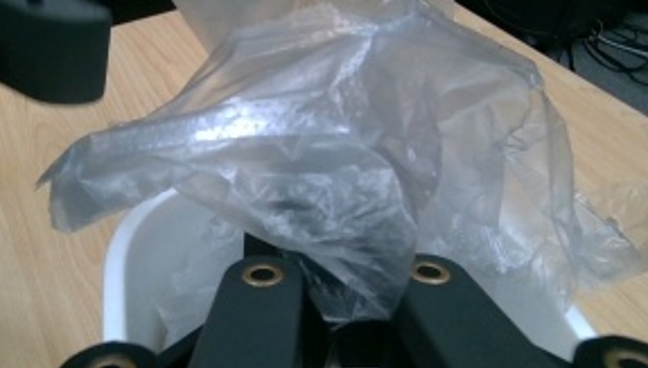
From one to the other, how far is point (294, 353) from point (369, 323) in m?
0.021

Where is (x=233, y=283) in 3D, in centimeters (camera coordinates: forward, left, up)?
(6.9, 1.3, -1.4)

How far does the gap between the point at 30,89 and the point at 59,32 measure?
0.053ft

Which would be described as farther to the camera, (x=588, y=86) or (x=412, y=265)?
(x=588, y=86)

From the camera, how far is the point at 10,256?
303mm

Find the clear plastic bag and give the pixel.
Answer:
(337, 138)

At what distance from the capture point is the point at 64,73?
8.7cm

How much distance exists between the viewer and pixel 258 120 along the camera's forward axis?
87 mm

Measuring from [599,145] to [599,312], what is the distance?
0.169 metres

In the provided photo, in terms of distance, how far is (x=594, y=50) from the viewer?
1.825 m

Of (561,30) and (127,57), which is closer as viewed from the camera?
(127,57)

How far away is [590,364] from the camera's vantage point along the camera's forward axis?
0.194ft

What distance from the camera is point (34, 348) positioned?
26.8 centimetres

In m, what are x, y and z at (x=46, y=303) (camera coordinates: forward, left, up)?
(0.287, 0.170, -0.073)

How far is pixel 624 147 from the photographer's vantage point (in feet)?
1.453

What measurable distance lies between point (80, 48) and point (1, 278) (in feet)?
0.907

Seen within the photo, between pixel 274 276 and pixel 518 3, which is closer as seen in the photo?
pixel 274 276

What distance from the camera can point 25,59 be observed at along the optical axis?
0.275 ft
